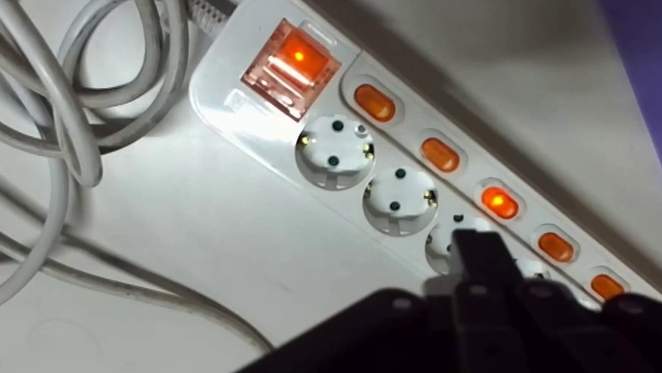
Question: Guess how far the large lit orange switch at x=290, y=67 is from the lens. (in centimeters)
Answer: 26.0 centimeters

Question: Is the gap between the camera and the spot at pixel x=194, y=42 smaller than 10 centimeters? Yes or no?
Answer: no

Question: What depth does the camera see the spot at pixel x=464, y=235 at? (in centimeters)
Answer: 16.1 centimeters

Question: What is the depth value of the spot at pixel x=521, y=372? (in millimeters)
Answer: 89 millimeters

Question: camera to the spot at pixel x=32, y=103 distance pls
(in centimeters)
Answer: 30.5 centimeters

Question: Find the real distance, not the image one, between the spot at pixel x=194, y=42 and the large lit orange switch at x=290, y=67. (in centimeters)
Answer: 5.7 centimeters

